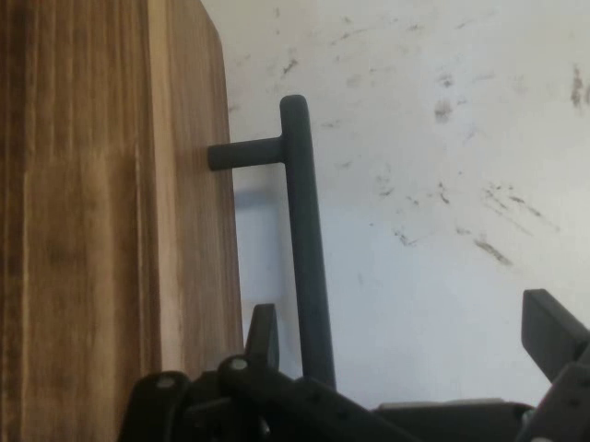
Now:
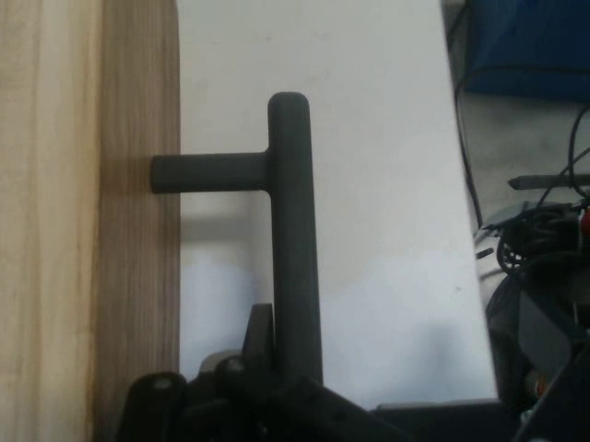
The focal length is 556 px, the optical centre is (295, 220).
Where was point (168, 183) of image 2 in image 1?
moved
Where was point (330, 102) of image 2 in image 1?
out of view
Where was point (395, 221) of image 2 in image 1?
out of view
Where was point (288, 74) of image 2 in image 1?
out of view
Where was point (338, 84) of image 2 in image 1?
out of view
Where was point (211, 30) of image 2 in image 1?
out of view
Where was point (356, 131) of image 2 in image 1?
out of view
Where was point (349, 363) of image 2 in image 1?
out of view
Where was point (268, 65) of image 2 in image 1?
out of view
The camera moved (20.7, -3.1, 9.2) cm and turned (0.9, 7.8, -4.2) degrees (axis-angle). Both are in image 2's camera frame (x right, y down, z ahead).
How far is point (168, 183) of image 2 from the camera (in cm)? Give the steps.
Same point in image 1: it moved, so can't triangulate
Depth ≈ 17.9 cm
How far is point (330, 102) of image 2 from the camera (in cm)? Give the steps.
Same point in image 1: out of view, so can't triangulate
Depth ≈ 26.9 cm
